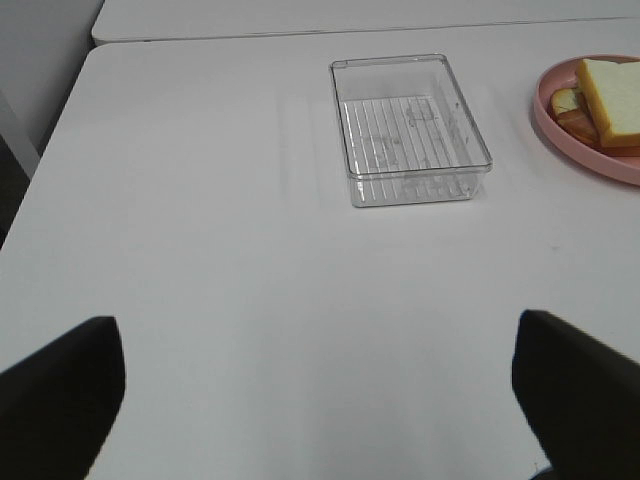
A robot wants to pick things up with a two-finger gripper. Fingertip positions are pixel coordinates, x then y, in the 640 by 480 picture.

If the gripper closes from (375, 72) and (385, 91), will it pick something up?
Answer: Yes

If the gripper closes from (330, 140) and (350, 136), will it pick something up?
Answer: Yes

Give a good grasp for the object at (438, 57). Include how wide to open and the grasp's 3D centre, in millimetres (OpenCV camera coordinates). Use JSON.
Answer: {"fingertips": [[436, 138], [492, 146]], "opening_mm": 56, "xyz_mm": [151, -78, 513]}

